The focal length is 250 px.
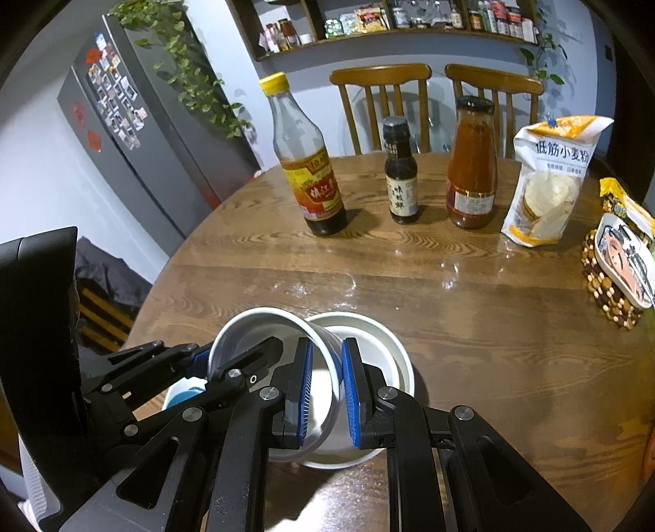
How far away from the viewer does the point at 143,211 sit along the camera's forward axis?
51.70 inches

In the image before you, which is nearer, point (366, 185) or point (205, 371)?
point (205, 371)

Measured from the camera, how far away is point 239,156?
4.150 feet

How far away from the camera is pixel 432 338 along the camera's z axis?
0.841ft

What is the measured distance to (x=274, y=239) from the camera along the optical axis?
16.74 inches

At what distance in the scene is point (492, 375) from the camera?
0.690ft

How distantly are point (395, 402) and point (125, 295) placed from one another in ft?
3.533

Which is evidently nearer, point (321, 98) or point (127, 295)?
point (127, 295)

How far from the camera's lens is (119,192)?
1.206 m

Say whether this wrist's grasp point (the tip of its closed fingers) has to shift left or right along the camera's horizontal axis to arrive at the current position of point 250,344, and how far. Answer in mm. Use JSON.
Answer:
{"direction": "left", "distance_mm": 48}

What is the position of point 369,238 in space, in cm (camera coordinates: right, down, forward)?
(6.5, -6.2, 36.7)

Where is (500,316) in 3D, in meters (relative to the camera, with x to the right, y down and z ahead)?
(0.205, 0.043, 0.243)

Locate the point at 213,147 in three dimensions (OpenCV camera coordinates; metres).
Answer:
(-0.571, -0.678, 1.076)

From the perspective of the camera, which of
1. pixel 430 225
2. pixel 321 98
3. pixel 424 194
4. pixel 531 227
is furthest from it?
pixel 321 98

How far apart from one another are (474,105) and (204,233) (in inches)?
21.62

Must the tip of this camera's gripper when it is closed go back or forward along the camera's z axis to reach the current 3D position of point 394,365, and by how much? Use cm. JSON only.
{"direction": "forward", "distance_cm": 6.3}

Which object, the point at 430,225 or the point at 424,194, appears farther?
the point at 424,194

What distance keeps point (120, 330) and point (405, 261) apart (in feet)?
3.471

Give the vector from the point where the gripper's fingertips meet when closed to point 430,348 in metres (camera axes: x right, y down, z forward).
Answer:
(0.113, 0.038, 0.121)

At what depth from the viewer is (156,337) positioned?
1.213 ft

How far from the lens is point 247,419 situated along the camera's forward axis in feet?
0.216

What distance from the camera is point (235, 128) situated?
1095 mm

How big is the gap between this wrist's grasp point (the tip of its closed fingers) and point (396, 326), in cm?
16.9

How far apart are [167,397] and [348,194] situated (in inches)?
17.35

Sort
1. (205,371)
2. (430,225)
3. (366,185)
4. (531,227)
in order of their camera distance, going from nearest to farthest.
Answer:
(205,371) → (531,227) → (430,225) → (366,185)

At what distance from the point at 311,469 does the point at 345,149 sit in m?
1.492

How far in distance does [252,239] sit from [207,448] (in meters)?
0.412
